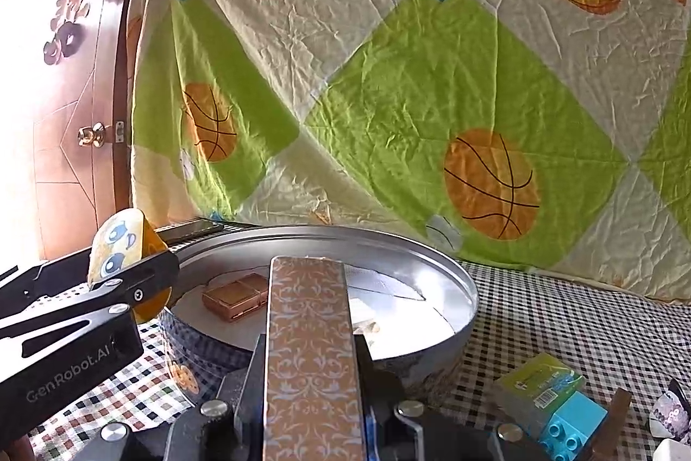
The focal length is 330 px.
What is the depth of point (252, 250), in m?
0.394
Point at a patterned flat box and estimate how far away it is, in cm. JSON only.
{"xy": [313, 373], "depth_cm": 8.5}
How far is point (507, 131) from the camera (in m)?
0.393
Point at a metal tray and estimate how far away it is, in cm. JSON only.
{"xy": [414, 259], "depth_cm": 34.8}
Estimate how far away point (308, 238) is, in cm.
41.0
